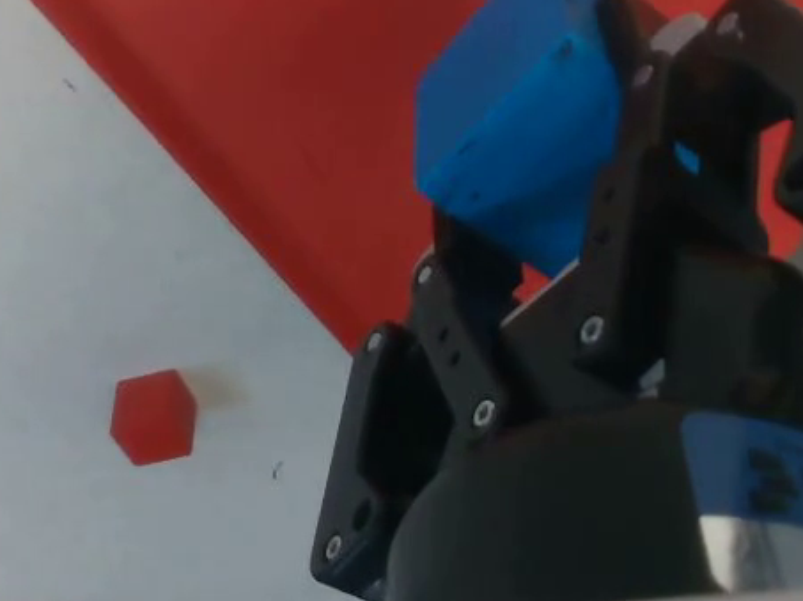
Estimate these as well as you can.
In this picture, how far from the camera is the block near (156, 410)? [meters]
about 0.487 meters

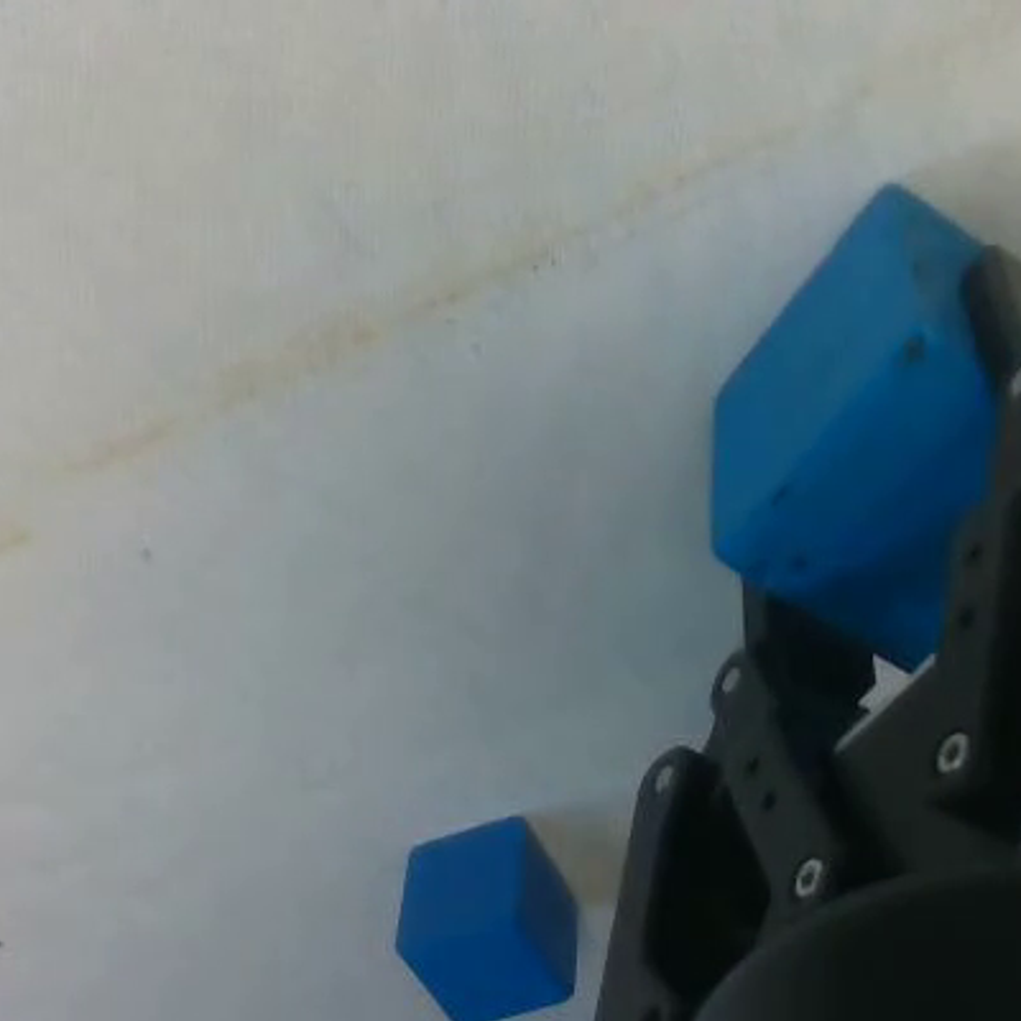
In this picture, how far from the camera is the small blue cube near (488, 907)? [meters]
about 0.324 meters

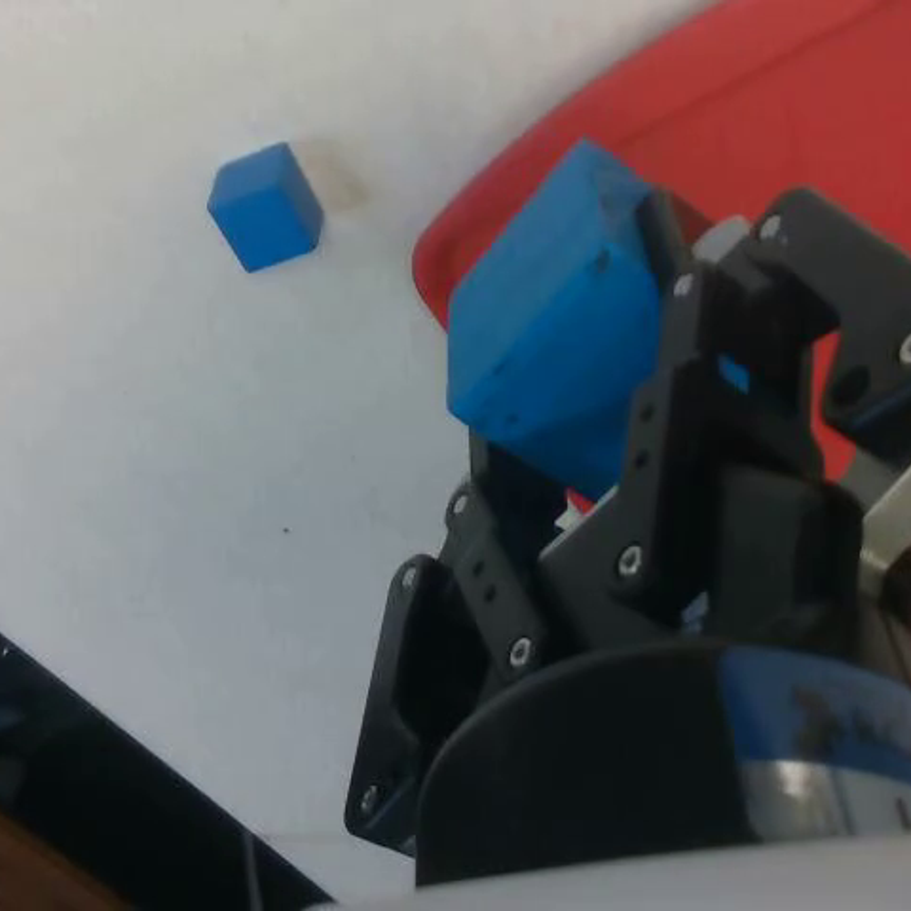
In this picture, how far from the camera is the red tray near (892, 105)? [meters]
about 0.386 meters

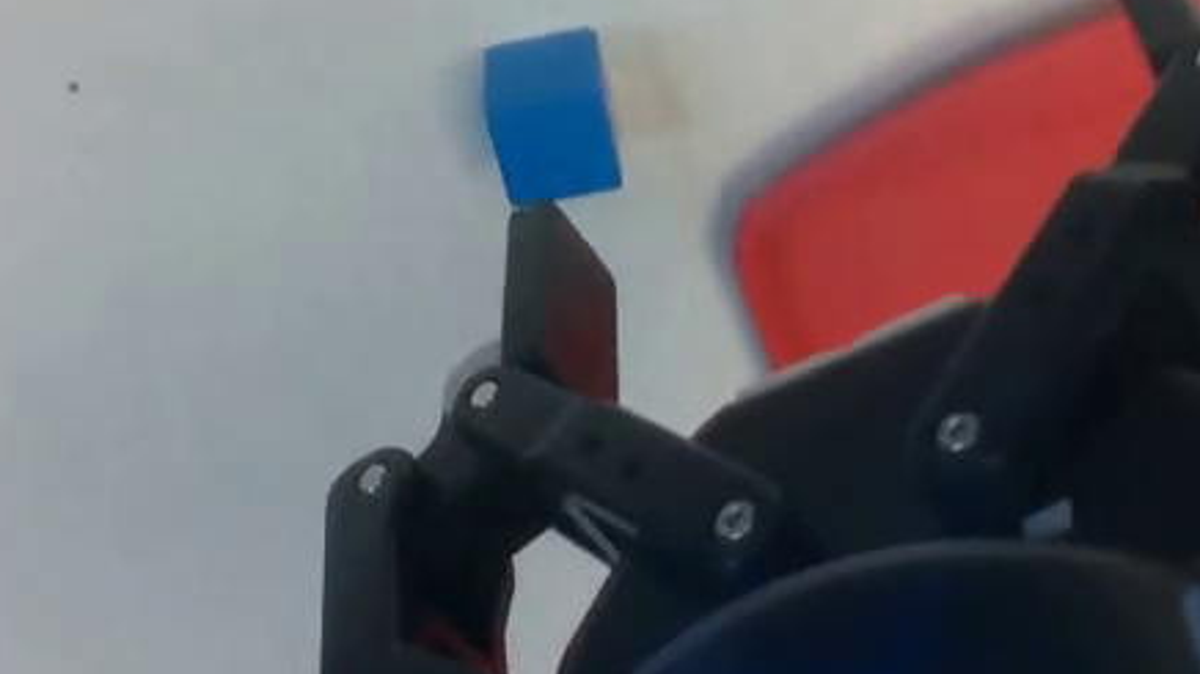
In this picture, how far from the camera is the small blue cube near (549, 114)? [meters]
about 0.394 meters

